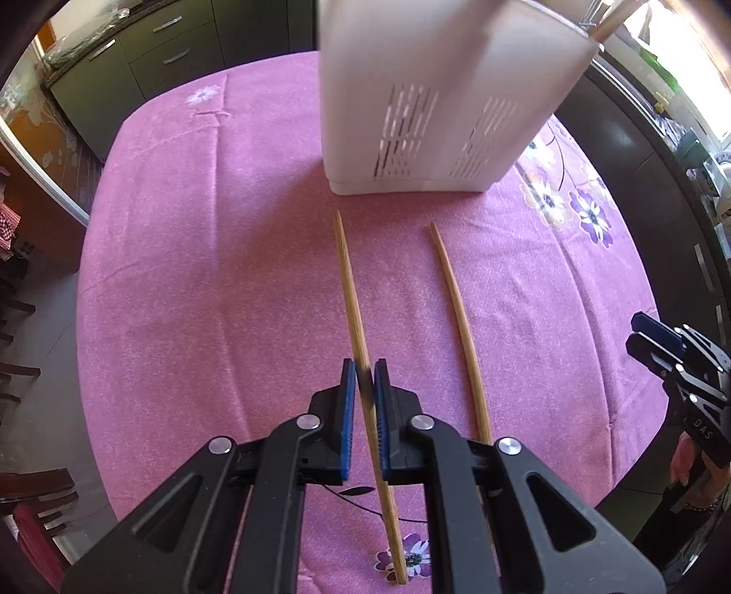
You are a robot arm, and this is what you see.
**Tell me the depth offset from the white slotted utensil holder at (434, 91) to the spot at pixel (365, 237). Round it.**
8 centimetres.

**What's the depth to the pink flowered tablecloth at (182, 274)? Round it.**
16 centimetres.

**Identify whichever of the spot at pixel (234, 438) and the spot at pixel (467, 274) lies farther from the camera.**
The spot at pixel (467, 274).

**Tell me if the spot at pixel (457, 238) is beyond 10 centimetres from the camera. (Y/N)**
Y.

**How long would a straight line from the spot at pixel (467, 274) to the pink flowered tablecloth at (182, 274) be? Round it.**
20 centimetres.

